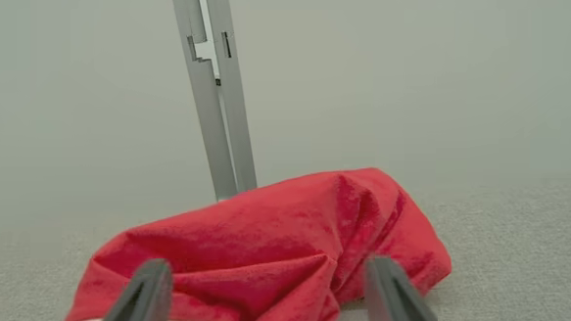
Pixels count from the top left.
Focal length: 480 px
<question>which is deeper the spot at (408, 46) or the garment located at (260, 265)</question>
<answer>the spot at (408, 46)</answer>
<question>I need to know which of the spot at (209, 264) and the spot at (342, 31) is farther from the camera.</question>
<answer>the spot at (342, 31)</answer>
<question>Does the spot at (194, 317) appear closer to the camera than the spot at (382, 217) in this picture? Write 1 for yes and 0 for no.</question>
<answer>1</answer>
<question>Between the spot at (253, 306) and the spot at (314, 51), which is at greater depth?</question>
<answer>the spot at (314, 51)</answer>
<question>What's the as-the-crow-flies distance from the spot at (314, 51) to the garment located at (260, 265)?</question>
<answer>0.533 m</answer>
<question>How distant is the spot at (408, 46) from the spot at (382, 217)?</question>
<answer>0.495 m</answer>
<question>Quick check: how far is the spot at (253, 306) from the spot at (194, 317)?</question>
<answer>0.034 m</answer>
